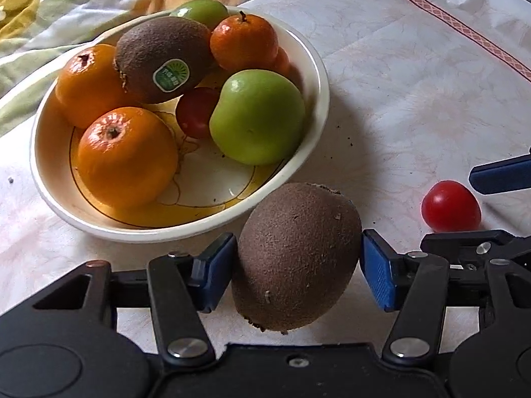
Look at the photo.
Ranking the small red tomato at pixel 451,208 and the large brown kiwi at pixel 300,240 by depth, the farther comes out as the small red tomato.
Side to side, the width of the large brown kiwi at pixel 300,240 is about 45 millimeters.
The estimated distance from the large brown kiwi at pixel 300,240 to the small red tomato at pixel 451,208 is 99 millimeters.
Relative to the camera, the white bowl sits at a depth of 214 millimeters.
